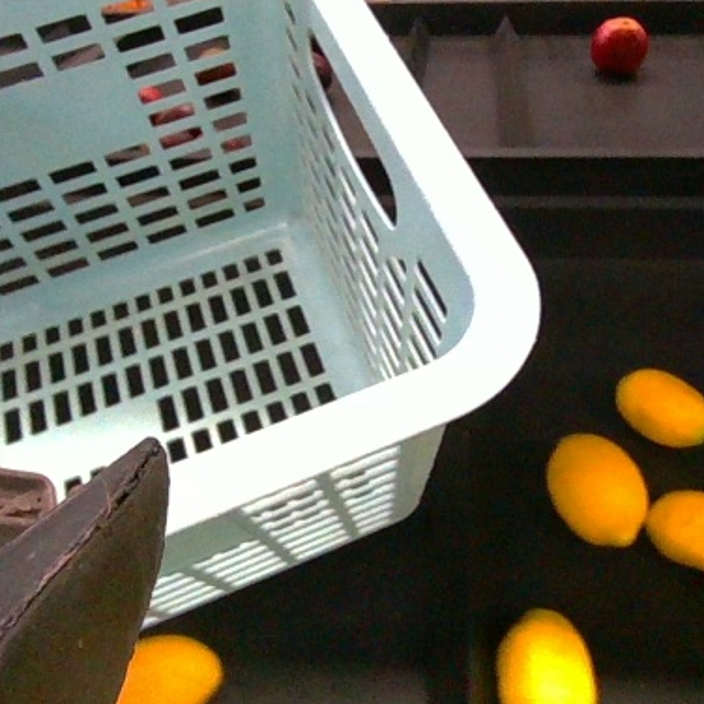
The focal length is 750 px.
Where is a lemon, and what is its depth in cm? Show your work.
Location: (543, 660)
Edges: (497, 676), (594, 676)
Apparent size = 594 − 497 = 97 px
Actual size ≈ 5.4 cm
Distance from the camera = focal length × actual size ÷ apparent size = 750 × 5.4 ÷ 97 = 41.8 cm
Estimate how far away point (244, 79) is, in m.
0.39
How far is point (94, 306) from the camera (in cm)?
44.9
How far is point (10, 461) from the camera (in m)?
0.39
